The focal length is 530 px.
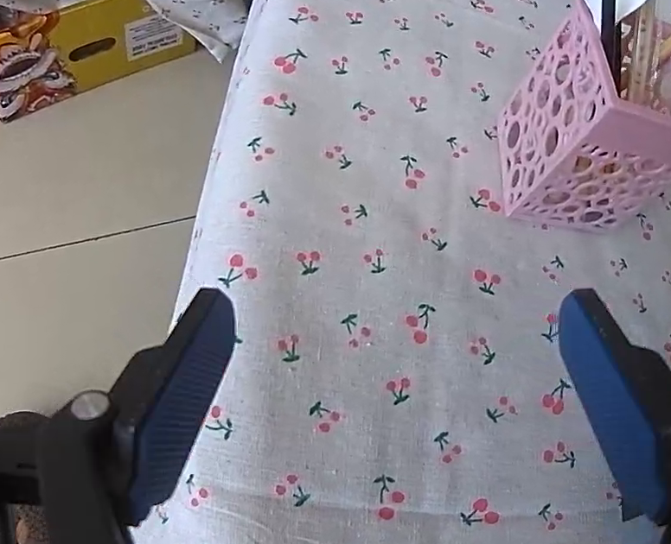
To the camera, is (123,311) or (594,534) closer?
(594,534)

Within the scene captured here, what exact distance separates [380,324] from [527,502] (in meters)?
0.10

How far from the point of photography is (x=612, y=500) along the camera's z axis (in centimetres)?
21.5

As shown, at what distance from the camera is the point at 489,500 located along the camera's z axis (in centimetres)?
20.6

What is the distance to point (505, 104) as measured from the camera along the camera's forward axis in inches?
11.44

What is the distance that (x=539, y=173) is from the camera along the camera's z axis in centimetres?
23.0

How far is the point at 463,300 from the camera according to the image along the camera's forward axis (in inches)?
9.43

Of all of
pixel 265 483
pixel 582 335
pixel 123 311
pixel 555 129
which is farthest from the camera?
pixel 123 311

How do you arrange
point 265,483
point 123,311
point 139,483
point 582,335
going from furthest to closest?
1. point 123,311
2. point 265,483
3. point 582,335
4. point 139,483

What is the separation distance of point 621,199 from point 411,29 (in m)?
0.16

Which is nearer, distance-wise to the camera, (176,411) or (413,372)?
(176,411)

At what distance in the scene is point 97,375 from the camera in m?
0.49

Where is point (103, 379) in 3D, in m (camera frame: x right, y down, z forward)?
(-0.229, 0.114, 0.486)

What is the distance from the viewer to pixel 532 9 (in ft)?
1.08

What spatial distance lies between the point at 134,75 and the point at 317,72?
42.7cm

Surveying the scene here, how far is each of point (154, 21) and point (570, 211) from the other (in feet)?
1.62

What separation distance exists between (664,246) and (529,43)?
0.16 metres

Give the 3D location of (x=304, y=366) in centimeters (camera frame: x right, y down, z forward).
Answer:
(-1.3, 3.8, 21.2)

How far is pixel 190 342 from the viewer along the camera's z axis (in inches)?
3.89

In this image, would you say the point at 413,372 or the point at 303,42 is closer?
the point at 413,372

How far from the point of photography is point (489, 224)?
0.846ft

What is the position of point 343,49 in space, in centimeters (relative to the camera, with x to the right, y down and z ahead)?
(0.3, -12.1, 27.4)

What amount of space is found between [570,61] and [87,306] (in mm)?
482
